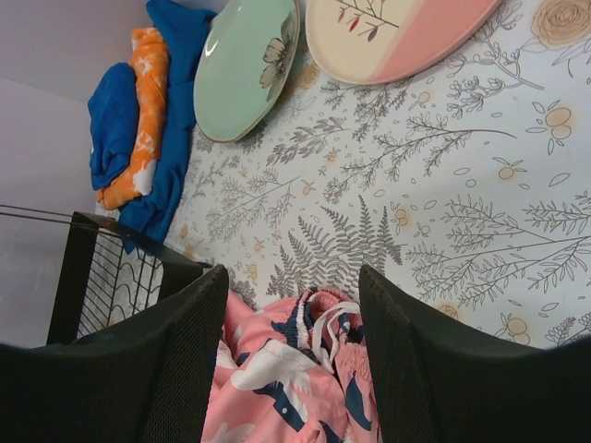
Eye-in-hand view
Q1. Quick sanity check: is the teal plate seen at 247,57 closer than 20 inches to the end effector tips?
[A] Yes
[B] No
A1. A

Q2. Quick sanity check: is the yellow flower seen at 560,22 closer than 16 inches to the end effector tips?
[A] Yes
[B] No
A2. A

